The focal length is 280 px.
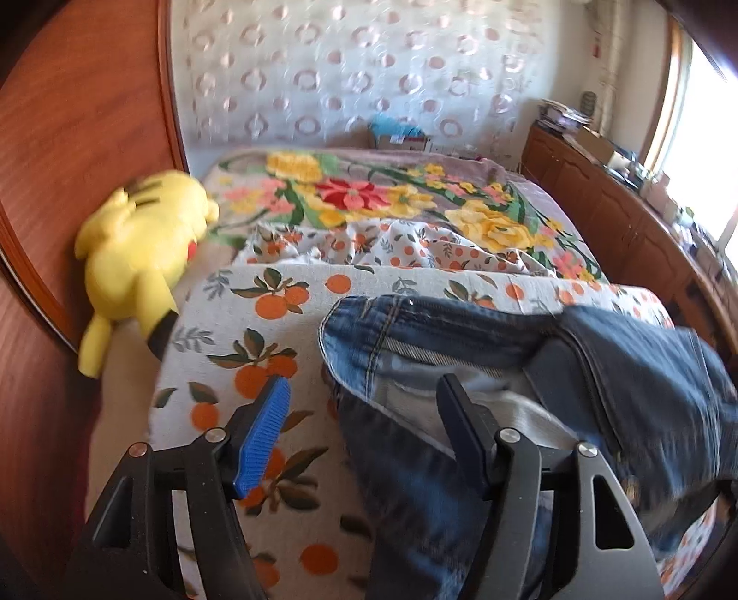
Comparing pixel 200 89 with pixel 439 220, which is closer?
pixel 439 220

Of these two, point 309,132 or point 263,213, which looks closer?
point 263,213

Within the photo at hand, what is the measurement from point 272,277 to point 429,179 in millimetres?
847

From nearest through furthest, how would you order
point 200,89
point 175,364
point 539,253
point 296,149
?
1. point 175,364
2. point 539,253
3. point 296,149
4. point 200,89

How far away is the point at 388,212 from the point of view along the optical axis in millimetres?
737

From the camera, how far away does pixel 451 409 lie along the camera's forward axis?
0.094 m

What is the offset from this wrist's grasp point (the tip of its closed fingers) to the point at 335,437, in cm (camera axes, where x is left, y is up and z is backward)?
(1.5, -3.9, -2.0)

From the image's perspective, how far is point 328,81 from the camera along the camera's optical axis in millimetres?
1212

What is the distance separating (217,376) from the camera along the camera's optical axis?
16.5 centimetres

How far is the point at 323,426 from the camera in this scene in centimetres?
15.4

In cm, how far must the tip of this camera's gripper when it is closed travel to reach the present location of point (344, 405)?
2.0

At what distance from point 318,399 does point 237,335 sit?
7.4 centimetres

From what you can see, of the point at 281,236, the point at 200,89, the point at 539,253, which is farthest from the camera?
the point at 200,89

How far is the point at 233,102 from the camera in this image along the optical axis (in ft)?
4.018

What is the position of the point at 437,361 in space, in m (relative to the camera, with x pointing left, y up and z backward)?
(-0.045, -0.031, -0.165)

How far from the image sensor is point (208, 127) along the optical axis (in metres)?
1.311

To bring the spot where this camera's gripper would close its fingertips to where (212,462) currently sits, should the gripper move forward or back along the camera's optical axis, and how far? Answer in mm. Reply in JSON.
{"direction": "back", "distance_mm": 69}

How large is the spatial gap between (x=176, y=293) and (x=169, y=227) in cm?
11.8

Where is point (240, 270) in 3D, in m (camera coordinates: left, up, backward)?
(0.102, 0.033, -0.222)

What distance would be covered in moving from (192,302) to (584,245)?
1.176 metres

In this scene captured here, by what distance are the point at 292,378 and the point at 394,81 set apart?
1.747m

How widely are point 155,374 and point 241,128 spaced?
1.636m

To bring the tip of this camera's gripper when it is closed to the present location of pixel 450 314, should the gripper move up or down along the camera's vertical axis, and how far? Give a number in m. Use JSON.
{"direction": "up", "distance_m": 0.032}

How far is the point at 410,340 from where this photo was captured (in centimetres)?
16.9

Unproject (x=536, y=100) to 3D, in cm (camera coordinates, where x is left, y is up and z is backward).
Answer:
(-116.4, 139.0, -124.1)

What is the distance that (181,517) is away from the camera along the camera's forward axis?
10.5cm

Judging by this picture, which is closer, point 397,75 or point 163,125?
point 163,125
